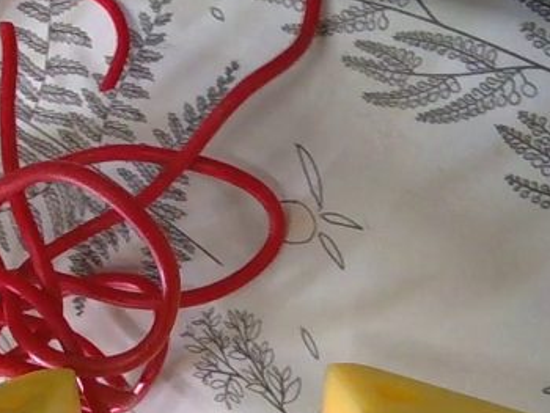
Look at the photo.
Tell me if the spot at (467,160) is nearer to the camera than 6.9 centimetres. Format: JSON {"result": false}
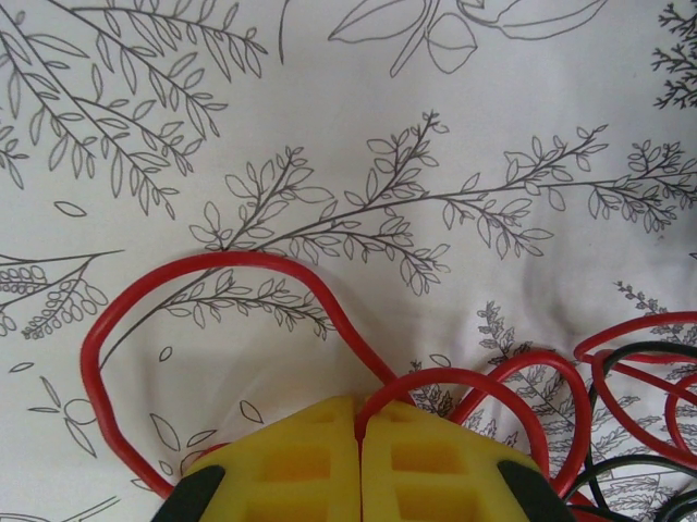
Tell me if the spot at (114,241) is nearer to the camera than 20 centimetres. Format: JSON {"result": true}
